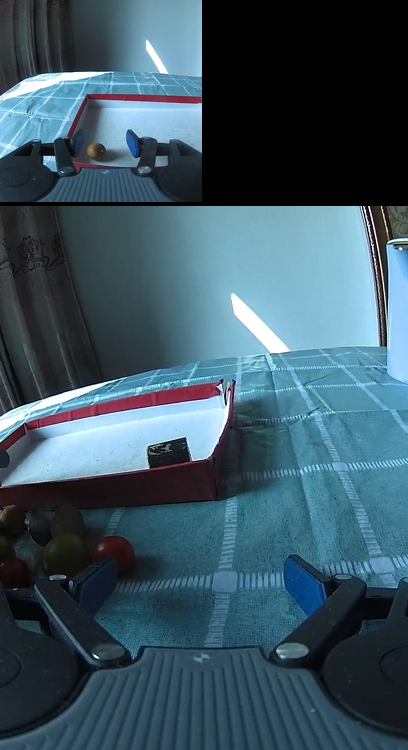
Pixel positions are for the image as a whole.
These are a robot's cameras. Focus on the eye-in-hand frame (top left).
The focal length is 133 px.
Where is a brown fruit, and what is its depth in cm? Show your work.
Pixel: (96, 151)
Edge pixels: (86, 151), (106, 151)
Size in the image = 106 - 86 = 20 px
Physical size ≈ 2.8 cm
Distance = focal length · physical size / size in the image = 133 · 2.8 / 20 = 18.6 cm
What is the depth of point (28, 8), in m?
0.606
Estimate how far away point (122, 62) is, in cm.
114.0
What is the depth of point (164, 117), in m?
0.274
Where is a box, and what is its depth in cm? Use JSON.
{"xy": [81, 111], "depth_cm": 26.2}
